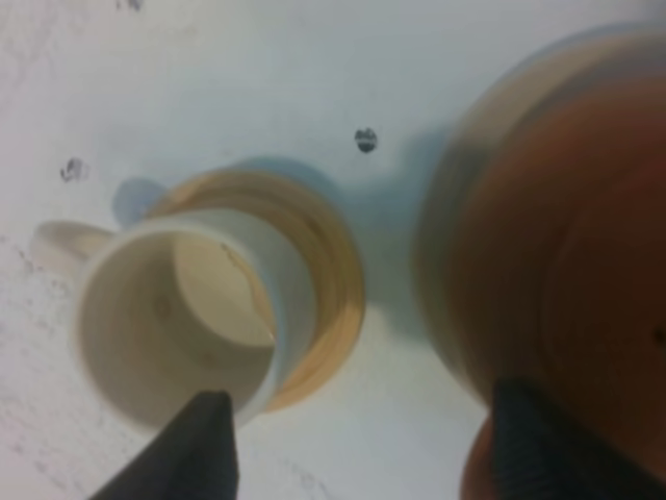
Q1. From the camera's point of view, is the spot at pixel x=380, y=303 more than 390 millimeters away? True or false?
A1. false

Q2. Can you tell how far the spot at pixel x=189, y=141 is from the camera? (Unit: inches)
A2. 7.3 inches

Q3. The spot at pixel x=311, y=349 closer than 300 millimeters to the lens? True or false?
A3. true

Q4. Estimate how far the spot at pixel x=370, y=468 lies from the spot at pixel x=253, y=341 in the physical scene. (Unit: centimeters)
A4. 5.2 centimeters

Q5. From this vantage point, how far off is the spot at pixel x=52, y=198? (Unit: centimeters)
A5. 19.5 centimeters

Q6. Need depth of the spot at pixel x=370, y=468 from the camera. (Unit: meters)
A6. 0.191 meters

